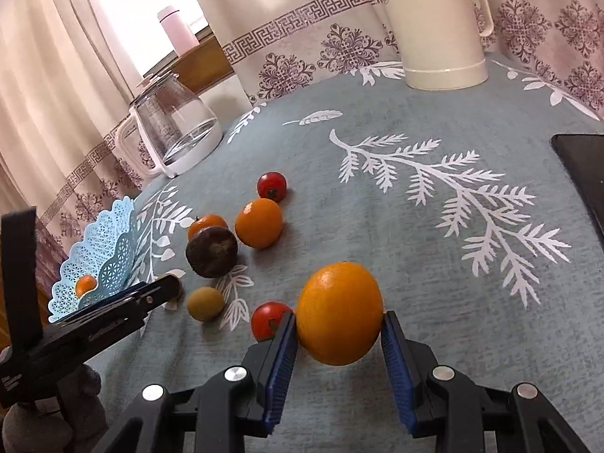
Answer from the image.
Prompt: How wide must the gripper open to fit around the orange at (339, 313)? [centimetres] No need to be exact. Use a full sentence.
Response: To grasp the orange at (339, 313), the gripper must open about 4 cm.

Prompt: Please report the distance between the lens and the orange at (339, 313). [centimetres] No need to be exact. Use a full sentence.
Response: The distance between the lens and the orange at (339, 313) is 10 cm.

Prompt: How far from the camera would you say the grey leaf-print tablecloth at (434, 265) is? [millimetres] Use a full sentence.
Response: The range from the camera to the grey leaf-print tablecloth at (434, 265) is 155 mm.

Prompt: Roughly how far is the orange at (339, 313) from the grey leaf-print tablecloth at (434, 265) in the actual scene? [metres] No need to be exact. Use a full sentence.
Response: The grey leaf-print tablecloth at (434, 265) lies at a distance from the orange at (339, 313) of about 0.08 m.

